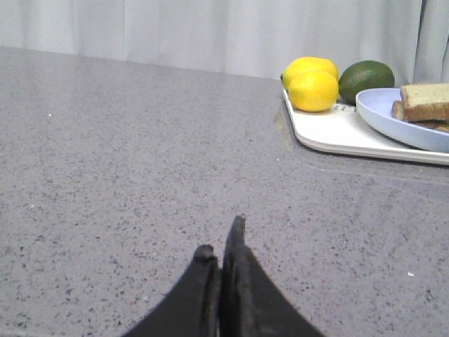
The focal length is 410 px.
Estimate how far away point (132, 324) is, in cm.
19.8
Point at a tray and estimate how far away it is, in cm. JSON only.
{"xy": [338, 130], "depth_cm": 50.9}
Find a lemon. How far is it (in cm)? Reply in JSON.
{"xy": [313, 89], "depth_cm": 53.7}
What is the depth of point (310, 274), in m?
0.25
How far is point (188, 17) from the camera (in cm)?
72.2
